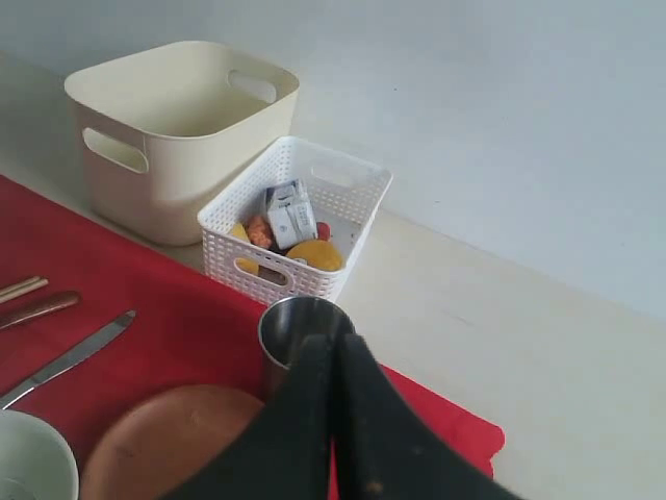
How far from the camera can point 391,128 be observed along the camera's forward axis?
2.095 feet

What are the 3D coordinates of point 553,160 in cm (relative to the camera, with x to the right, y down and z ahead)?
(24.4, -7.5, 56.9)

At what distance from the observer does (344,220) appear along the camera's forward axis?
653 millimetres

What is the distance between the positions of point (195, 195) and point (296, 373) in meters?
0.45

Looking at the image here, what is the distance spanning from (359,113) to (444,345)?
302 mm

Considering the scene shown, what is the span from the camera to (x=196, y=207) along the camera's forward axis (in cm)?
53.5

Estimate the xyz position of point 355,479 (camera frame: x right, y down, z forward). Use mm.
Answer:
(3, 33, 69)

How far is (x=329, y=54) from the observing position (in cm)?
62.6

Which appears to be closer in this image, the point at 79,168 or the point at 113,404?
the point at 113,404

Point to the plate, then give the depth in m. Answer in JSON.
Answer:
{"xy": [168, 443], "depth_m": 0.384}

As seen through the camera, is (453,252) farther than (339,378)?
Yes

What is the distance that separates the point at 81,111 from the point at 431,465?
1.700ft

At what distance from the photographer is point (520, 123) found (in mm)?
564

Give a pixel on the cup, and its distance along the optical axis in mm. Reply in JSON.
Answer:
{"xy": [297, 328], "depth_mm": 438}

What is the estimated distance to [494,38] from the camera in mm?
531

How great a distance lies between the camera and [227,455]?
0.07 meters

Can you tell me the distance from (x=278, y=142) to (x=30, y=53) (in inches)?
21.48

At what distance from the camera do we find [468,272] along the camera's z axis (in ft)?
2.08

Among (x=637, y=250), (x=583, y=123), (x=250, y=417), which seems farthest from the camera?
(x=637, y=250)
